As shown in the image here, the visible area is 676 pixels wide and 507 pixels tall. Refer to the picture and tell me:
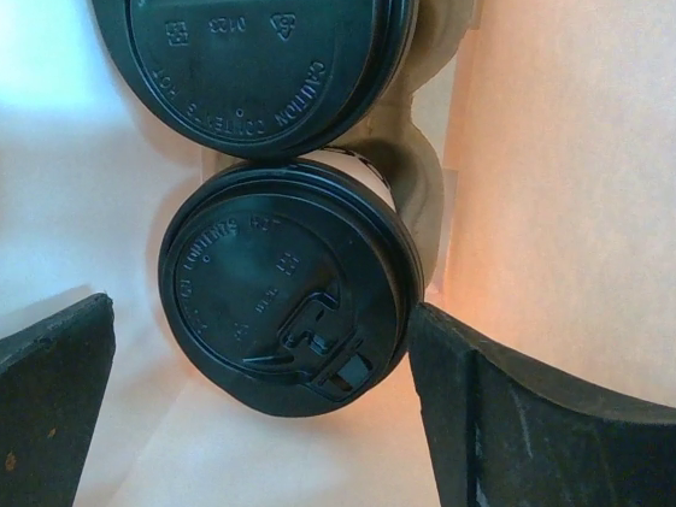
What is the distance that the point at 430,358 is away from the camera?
0.127 m

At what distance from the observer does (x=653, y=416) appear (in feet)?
0.235

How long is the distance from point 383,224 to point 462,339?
0.061 m

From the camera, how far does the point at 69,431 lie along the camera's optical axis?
11.2 centimetres

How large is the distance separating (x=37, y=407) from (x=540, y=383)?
0.093 metres

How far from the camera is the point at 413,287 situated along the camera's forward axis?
17.3 centimetres

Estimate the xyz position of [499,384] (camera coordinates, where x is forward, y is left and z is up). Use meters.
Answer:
(0.090, -0.027, -0.022)

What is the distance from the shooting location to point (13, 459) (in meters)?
0.088

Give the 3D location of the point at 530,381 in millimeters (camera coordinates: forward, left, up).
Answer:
(89, -31, -21)

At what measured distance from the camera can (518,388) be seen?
8.6cm

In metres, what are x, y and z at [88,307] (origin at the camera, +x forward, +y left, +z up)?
(0.126, 0.064, -0.014)

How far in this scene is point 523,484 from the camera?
8.1cm

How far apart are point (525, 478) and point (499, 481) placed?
1.1 cm

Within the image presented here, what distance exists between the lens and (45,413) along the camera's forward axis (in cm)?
10.0

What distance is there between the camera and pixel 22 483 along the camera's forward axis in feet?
0.299
